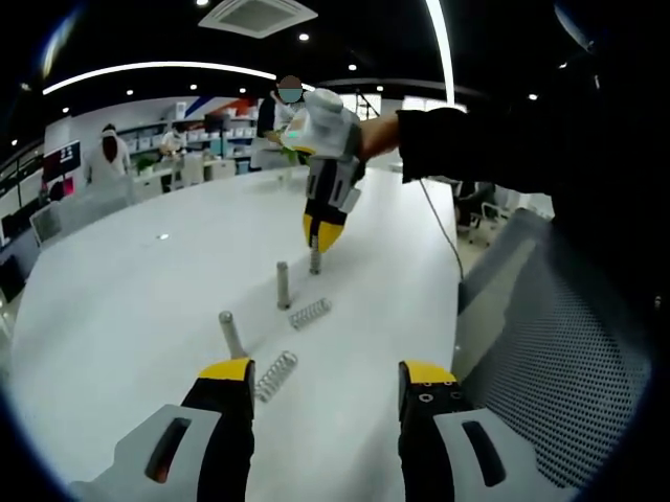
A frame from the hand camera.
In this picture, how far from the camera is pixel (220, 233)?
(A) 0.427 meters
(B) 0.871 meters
A
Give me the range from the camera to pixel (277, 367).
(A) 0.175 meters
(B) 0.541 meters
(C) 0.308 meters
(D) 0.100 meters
A
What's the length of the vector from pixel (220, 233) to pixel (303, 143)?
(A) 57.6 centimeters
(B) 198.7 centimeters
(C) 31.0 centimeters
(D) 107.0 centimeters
C
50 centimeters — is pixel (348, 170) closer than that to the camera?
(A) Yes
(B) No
A
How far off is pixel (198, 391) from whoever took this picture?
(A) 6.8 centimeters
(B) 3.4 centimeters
A
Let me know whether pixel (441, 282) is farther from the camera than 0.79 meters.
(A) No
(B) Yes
A
